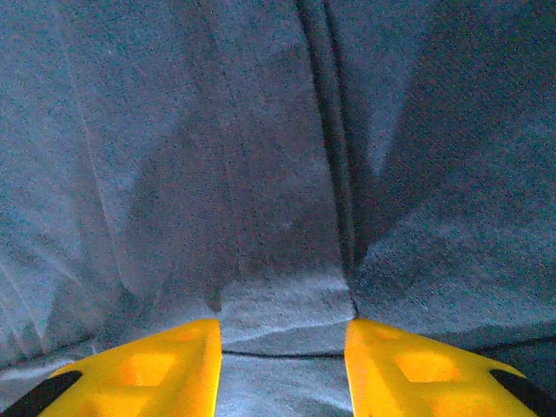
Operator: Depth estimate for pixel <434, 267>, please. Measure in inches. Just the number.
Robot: 3.5
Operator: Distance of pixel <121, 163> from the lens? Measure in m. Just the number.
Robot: 0.104
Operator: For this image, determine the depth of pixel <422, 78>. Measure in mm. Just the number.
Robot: 67
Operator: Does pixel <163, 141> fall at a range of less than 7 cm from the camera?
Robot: No
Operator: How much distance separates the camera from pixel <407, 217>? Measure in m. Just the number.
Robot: 0.085
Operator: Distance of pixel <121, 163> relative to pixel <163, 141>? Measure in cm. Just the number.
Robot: 2.0
